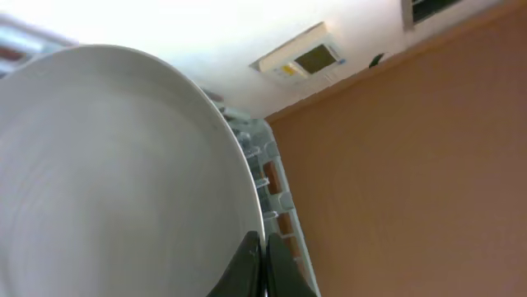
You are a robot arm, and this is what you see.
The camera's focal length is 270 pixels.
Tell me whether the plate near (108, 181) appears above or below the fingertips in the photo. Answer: above
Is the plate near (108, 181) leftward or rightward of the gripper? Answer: left
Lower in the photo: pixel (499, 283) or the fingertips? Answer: pixel (499, 283)
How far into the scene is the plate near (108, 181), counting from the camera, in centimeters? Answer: 14.4
